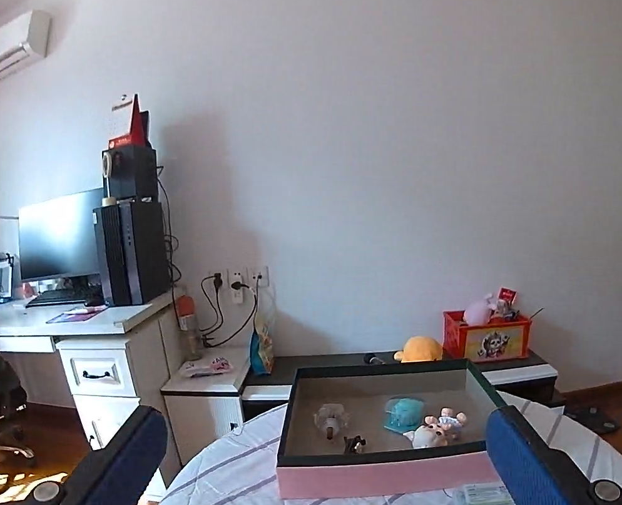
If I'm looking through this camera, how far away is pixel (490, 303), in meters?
1.52 meters
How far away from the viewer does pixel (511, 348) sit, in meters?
1.35 meters
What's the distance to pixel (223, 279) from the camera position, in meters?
1.59 meters
